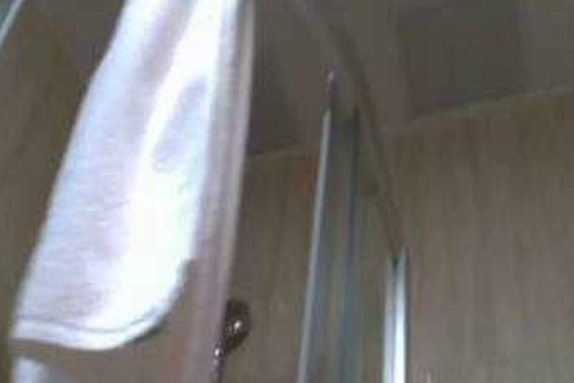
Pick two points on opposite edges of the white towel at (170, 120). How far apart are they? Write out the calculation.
Actual span ≈ 16.1 cm
Edges: (87, 93), (238, 143)
Span in the image = √((238 − 87)² + (143 − 93)²) = 159 px
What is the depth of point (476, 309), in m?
1.213
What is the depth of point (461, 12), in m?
1.310
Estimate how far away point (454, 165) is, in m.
1.418
